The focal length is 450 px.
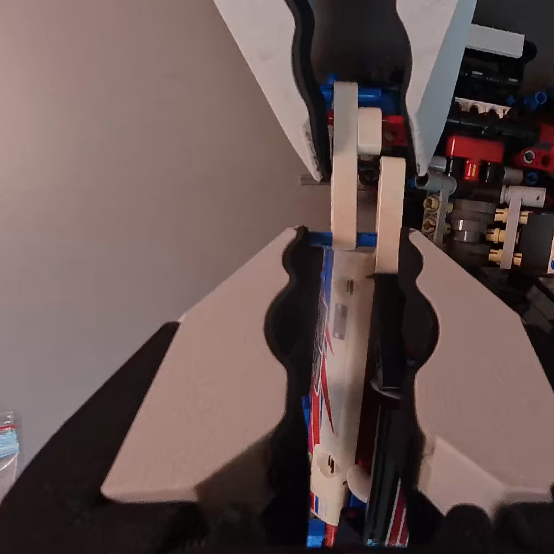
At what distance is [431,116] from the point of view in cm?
12.8

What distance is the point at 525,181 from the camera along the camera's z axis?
15.4 centimetres

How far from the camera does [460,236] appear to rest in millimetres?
158

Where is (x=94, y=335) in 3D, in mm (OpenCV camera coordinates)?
(-72, 24, 202)

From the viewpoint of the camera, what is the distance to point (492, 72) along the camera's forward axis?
0.151 meters

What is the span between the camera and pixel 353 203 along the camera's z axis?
14.3 centimetres

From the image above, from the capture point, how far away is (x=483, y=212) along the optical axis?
15.5 cm

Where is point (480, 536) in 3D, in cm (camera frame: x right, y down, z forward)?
(2.6, 3.3, 5.4)

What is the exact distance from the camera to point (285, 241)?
0.406 feet

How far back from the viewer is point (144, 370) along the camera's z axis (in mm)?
88

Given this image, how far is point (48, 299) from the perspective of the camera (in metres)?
0.201
